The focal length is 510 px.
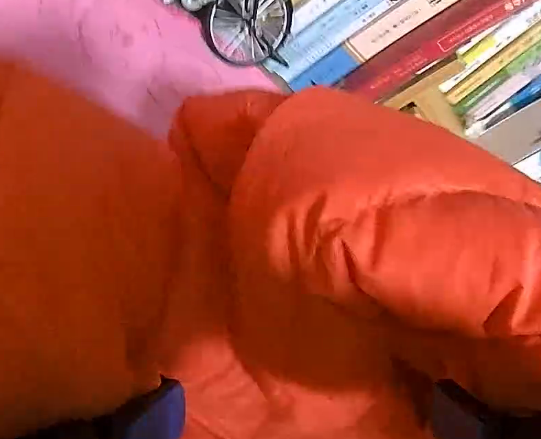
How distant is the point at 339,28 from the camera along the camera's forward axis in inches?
14.50

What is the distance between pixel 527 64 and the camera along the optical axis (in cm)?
39.8

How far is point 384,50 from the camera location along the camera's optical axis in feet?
1.219

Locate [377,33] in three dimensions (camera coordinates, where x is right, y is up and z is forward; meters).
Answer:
(0.078, 0.142, 0.365)

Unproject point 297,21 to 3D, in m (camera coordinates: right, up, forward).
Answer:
(0.018, 0.151, 0.370)

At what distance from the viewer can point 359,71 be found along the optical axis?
382 mm

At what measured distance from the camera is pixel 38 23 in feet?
0.753

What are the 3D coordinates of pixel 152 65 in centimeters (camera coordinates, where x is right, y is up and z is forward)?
(-6.9, 9.0, 28.6)

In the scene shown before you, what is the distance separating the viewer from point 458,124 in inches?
16.73

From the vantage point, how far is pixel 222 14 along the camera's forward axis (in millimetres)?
328

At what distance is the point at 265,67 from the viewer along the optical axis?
1.256 ft

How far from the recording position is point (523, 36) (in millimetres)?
380
